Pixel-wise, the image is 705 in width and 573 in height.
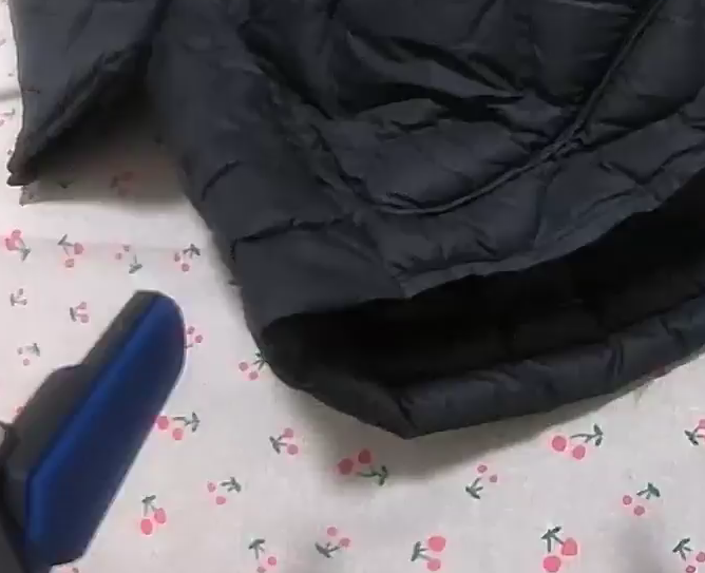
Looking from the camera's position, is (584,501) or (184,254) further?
(184,254)

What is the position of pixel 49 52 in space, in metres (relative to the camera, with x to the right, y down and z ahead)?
(-0.152, -0.104, 0.282)

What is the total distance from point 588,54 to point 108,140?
0.757 feet

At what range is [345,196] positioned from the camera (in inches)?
9.21

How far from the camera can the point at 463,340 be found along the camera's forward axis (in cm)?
25.0

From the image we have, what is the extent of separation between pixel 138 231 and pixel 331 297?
136 millimetres

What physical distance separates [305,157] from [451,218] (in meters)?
0.060

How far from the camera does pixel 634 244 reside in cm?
24.8

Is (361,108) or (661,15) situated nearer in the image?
(661,15)

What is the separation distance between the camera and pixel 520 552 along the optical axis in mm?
223

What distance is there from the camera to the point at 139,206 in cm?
29.6

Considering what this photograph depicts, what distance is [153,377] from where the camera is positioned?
0.112 meters

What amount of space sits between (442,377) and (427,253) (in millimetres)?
50

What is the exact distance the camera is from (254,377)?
0.859 feet

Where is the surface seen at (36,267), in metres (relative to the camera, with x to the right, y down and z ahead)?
(-0.155, -0.001, 0.296)

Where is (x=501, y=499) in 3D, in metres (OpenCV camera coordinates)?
(0.052, 0.081, 0.231)

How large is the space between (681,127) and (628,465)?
12.8 cm

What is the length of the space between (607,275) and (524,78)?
86mm

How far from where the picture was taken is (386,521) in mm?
236

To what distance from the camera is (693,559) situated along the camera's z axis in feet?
0.686

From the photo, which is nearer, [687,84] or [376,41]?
[687,84]
